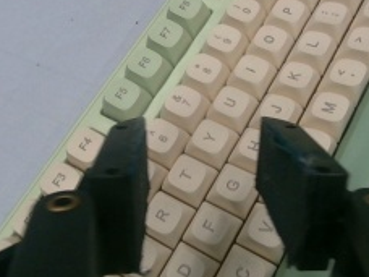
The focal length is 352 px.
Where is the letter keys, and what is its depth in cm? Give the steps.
Position in the image: (222, 138)
Edge pixels: (202, 161), (220, 125)
Span in the image = sqrt((220 - 202)**2 + (161 - 125)**2) = 40 px
Actual span ~ 1.7 cm
Distance from the camera = focal length * actual span / span in the image = 352 * 1.7 / 40 = 15.0 cm
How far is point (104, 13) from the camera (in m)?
0.243
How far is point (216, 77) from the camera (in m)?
0.157
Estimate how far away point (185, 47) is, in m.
0.171
